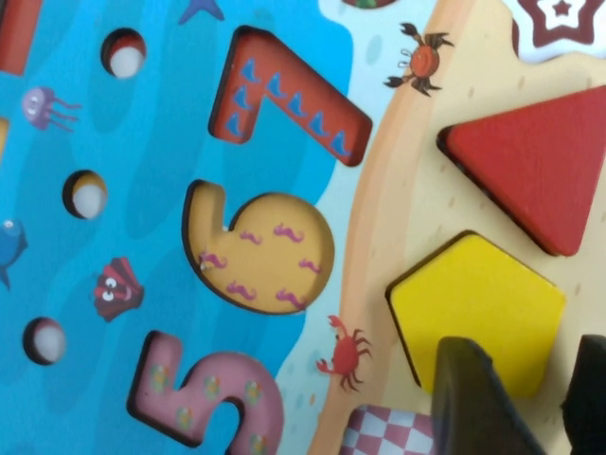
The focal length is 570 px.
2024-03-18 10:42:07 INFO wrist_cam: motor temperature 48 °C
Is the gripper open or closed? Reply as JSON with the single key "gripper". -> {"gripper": "open"}
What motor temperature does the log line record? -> 48 °C
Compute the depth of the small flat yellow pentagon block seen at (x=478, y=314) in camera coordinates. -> Looks like 12.7 cm.
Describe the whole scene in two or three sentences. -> A colourful puzzle board with a sea and beach design fills the view, with number-shaped recesses and round holes on the blue side. On the sandy side, a red triangle and a yellow pentagon sit on the board, with printed crabs along the shore. Dark gripper fingers reach in at the bottom right.
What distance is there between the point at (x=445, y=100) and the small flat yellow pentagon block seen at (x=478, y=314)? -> ~4.9 cm
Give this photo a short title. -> Seaside shape and number puzzle
